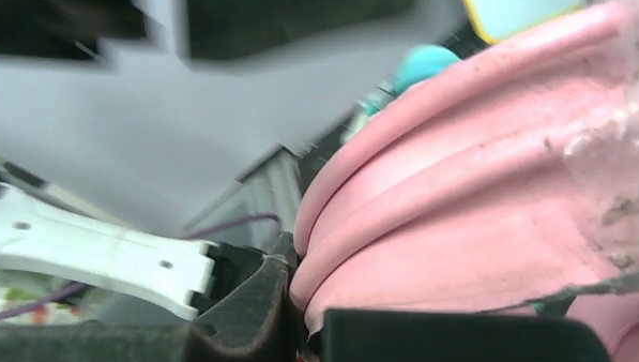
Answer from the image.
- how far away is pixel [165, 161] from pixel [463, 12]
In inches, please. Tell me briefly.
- Between pixel [463, 12] and pixel [165, 161], the distance is 19.1 in.
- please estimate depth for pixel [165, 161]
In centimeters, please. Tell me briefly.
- The estimated depth of pixel [165, 161] from the camera is 71.3 cm.
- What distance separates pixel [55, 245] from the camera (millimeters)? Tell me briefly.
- Pixel [55, 245] sits 391 mm from the camera.
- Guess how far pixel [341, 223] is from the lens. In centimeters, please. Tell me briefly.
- The camera is separated from pixel [341, 223] by 9.0 cm.
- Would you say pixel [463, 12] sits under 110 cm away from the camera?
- yes
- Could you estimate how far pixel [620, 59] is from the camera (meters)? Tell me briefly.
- In camera coordinates, pixel [620, 59] has a depth of 0.071 m.
